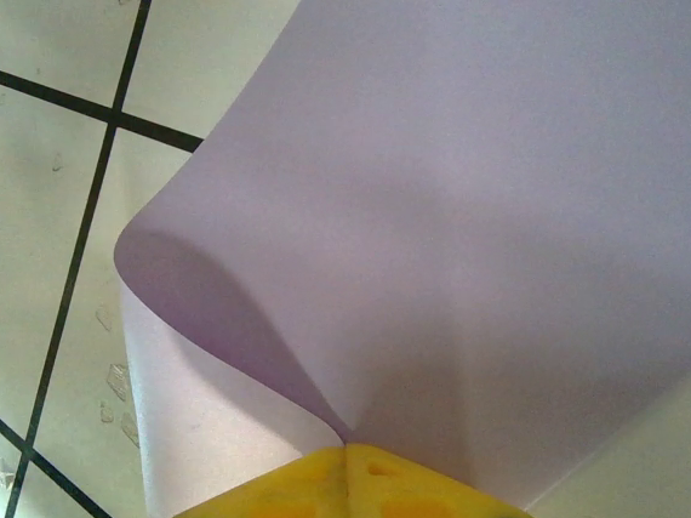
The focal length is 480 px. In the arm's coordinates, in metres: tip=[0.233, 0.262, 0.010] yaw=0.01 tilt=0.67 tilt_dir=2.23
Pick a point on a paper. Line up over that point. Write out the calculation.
Paper: at (441, 229)
Going straight down, the gripper lands at: (351, 469)
Offset right in the image ≈ 0.019 m
Offset up in the image ≈ 0.046 m
Image right, in the arm's axes = (cos(yaw), sin(yaw)) = (cos(0.01), sin(0.01)) = (1.000, 0.010)
Image up, in the arm's axes = (-sin(yaw), cos(yaw)) = (-0.010, 1.000)
Move = offset right × image right + offset up × image up = 0.019 × (1.000, 0.010) + 0.046 × (-0.010, 1.000) = (0.019, 0.046) m
New position = tip + move = (0.233, 0.262) + (0.019, 0.046) = (0.252, 0.308) m
Length of the move = √(0.019² + 0.046²) = 0.050 m
Lined up to begin with (within 0.02 m)? 0.050 ≥ 0.02, so no
